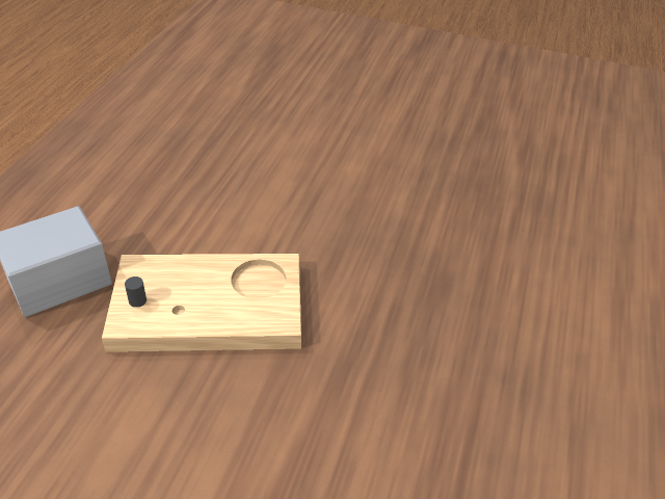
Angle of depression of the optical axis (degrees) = 43
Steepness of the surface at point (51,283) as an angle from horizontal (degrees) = 90
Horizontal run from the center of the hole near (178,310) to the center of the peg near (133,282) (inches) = 1
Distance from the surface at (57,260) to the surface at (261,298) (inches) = 5
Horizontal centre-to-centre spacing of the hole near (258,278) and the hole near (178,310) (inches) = 2
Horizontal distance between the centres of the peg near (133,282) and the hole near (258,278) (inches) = 3
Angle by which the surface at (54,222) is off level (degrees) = 0
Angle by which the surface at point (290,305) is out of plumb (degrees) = 90
